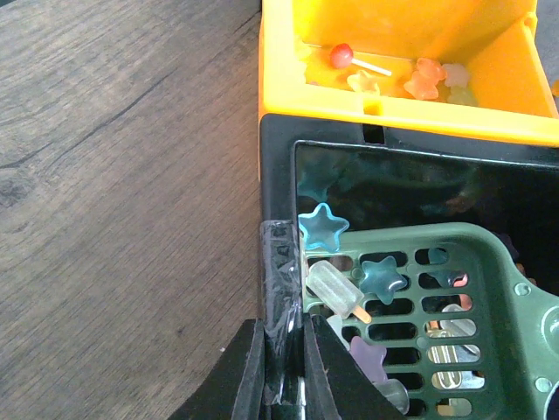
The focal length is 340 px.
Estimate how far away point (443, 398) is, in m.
0.135
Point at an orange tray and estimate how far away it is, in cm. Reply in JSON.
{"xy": [279, 83], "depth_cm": 10.5}
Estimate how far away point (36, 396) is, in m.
0.130
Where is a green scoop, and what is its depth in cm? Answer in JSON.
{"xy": [454, 289], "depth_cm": 14.1}
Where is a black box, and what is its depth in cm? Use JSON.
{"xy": [278, 144], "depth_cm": 9.9}
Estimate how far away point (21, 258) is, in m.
0.145
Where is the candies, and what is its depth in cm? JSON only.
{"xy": [319, 226], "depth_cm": 13.6}
